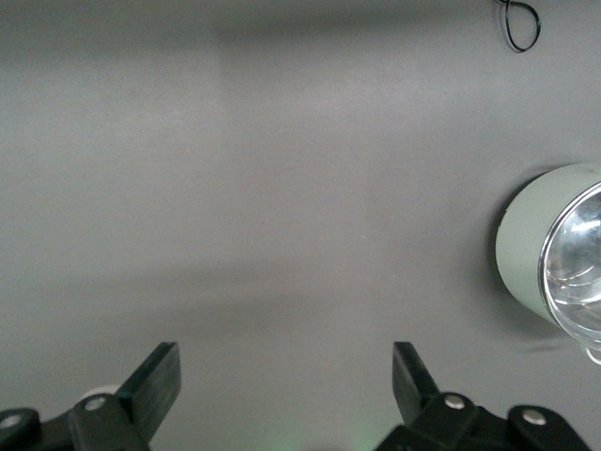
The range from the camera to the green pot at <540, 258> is 0.481m.
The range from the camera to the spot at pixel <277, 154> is 0.569m.
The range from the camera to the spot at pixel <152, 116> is 0.558m.
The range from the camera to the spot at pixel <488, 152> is 0.569m.
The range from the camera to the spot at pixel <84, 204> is 0.585m.
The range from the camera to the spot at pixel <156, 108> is 0.555m.
